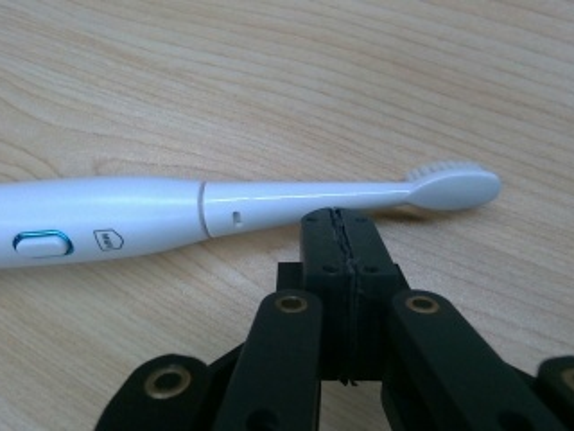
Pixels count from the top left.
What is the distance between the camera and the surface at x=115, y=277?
12.1 cm.
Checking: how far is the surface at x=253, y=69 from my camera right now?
14.1 cm.
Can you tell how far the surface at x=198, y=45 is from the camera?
14.7 cm.
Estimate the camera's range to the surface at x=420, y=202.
9.3 cm.
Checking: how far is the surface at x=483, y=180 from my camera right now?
8.9 cm.
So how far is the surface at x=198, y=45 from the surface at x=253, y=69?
2.5 cm.
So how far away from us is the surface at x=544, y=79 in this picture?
12.6 cm.
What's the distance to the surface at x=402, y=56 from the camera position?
13.6 cm.
